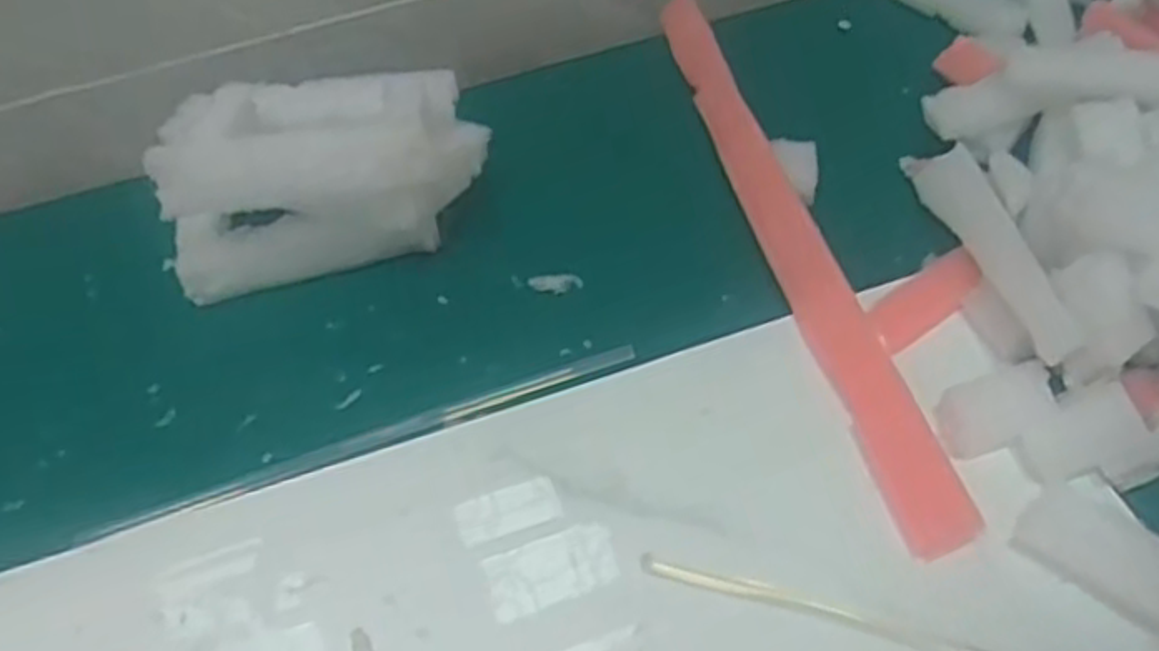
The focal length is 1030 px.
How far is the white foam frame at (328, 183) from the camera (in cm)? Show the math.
Endpoints: (161, 207), (489, 129)
Actual size ≈ 18.4 cm
Size in the image = √((489 − 161)² + (207 − 129)²) = 337 px
Depth = focal length × actual size / size in the image = 1030 × 18.4 / 337 = 56.2 cm
